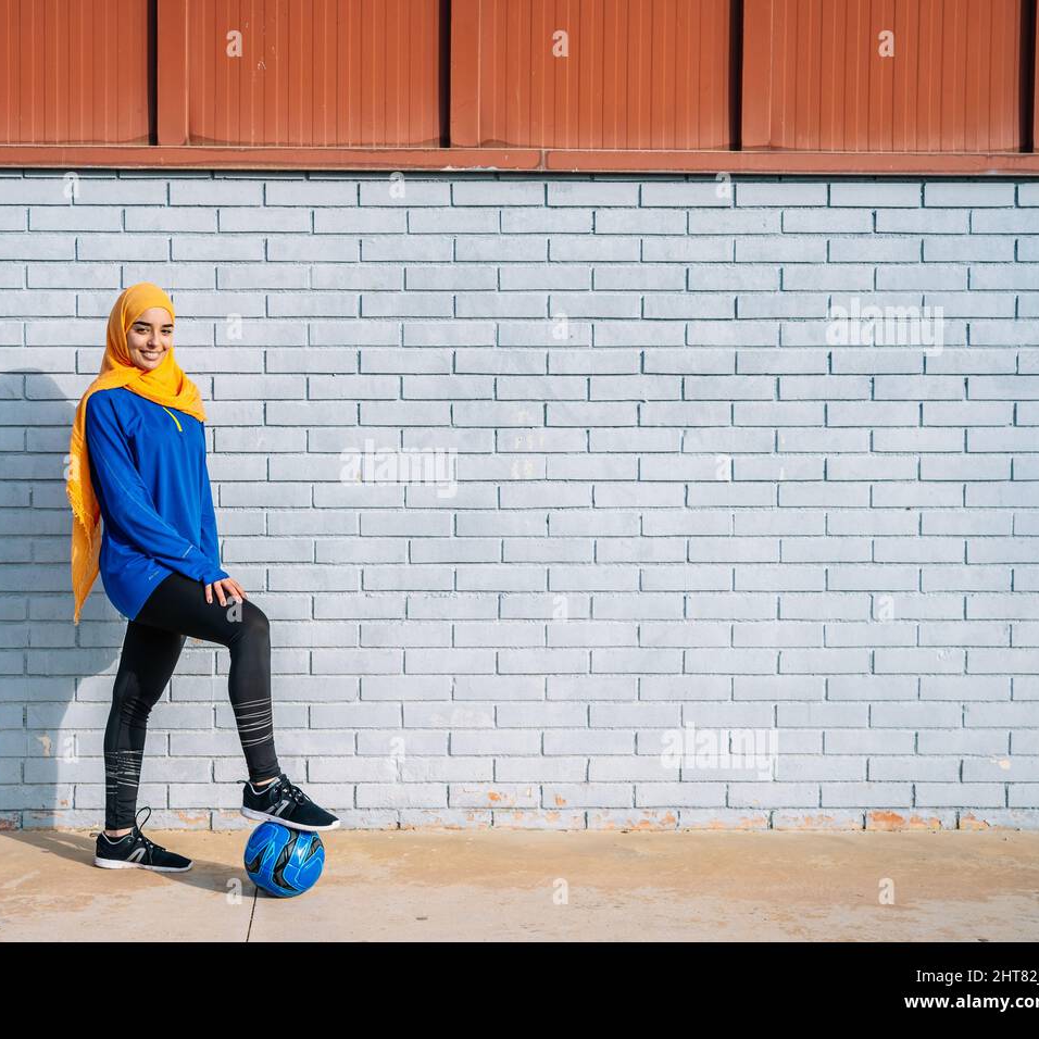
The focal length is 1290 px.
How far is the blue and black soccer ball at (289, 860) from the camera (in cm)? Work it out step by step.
Edge pixels: (243, 858), (325, 858)
Actual span ≈ 28.3 cm
Span in the image = 325 - 243 = 82 px
Depth = focal length * actual span / span in the image = 1290 * 28.3 / 82 = 445.2 cm
